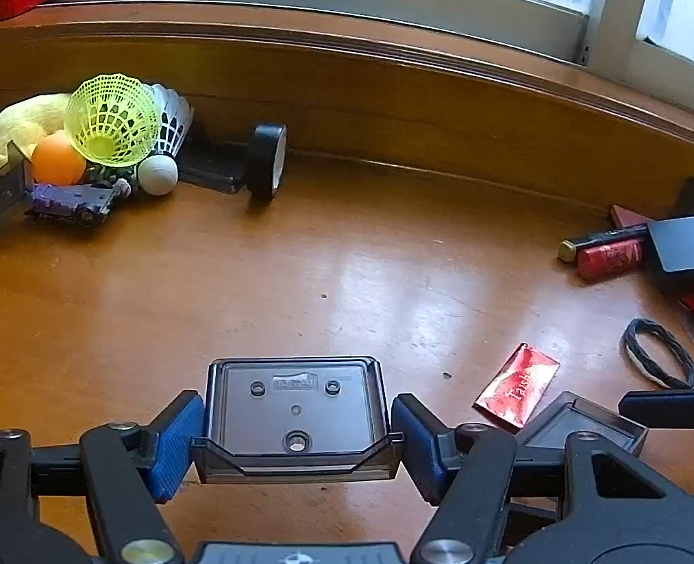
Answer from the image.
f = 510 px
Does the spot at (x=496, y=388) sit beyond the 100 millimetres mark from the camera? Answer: Yes
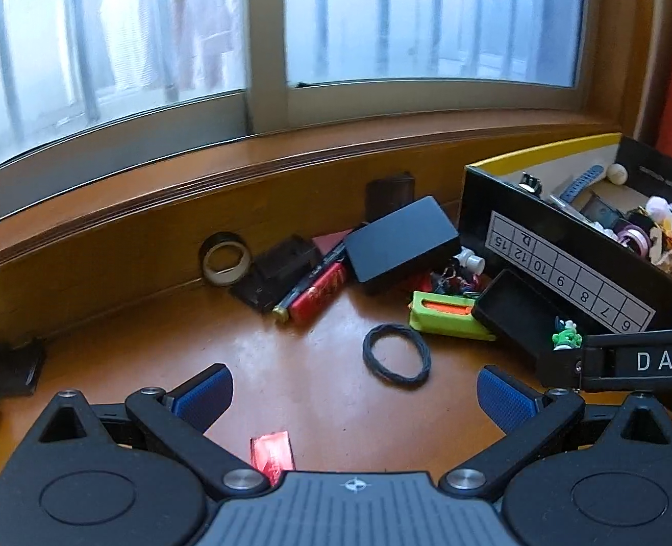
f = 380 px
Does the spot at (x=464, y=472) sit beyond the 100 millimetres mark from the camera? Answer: No
